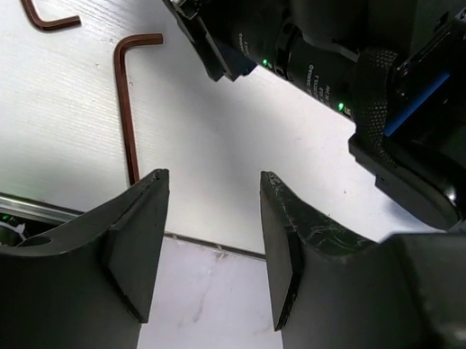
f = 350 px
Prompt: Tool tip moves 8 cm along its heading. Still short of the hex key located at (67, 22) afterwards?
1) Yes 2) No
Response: 1

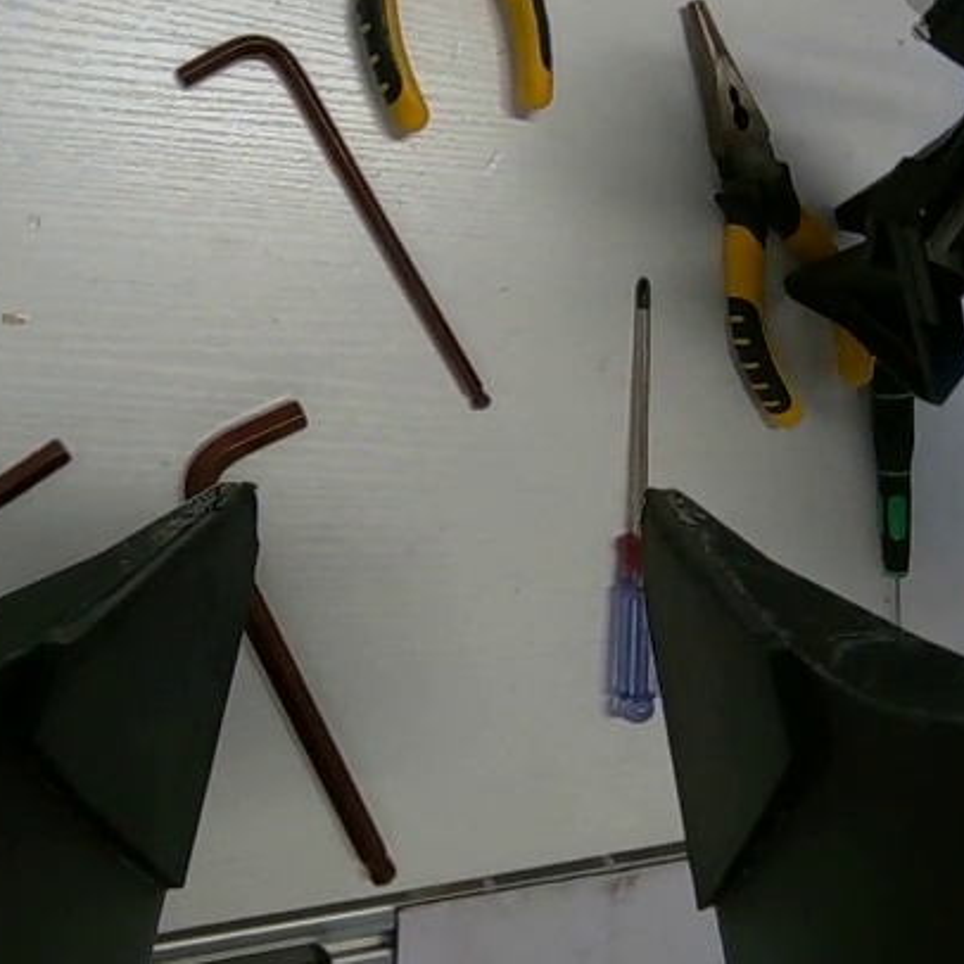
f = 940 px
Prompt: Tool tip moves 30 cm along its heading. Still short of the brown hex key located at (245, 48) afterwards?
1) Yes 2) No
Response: 2

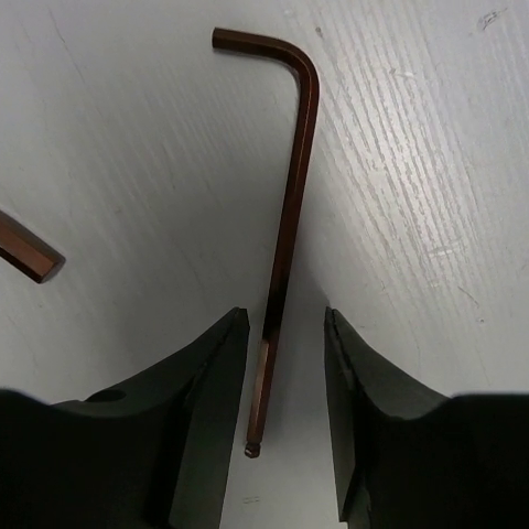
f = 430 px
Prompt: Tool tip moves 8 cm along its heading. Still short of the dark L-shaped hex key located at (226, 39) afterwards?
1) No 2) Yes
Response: 1

